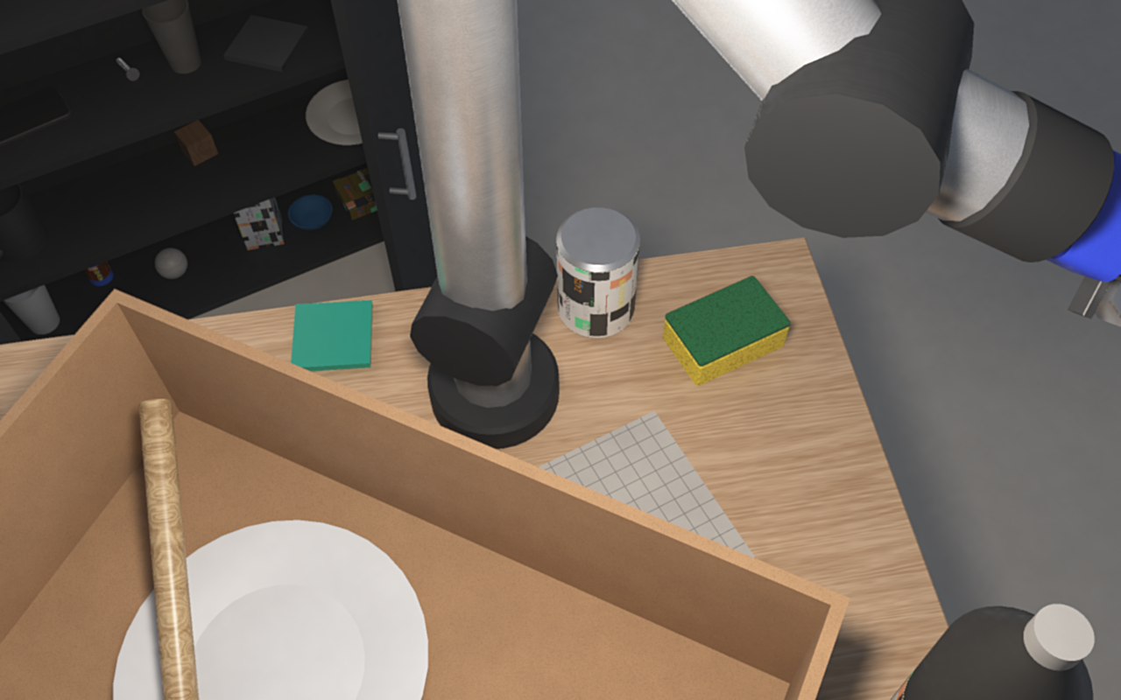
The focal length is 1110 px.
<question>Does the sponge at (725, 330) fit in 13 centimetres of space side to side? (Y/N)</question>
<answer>Y.</answer>
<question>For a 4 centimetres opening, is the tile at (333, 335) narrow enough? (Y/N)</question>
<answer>N.</answer>
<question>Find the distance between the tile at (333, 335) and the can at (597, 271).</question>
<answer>That's roughly 26.6 centimetres.</answer>
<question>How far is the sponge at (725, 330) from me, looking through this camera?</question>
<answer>Around 100.9 centimetres.</answer>
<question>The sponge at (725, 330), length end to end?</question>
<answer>Around 10.5 centimetres, longest side.</answer>
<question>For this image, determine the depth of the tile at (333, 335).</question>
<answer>About 104.8 centimetres from the camera.</answer>
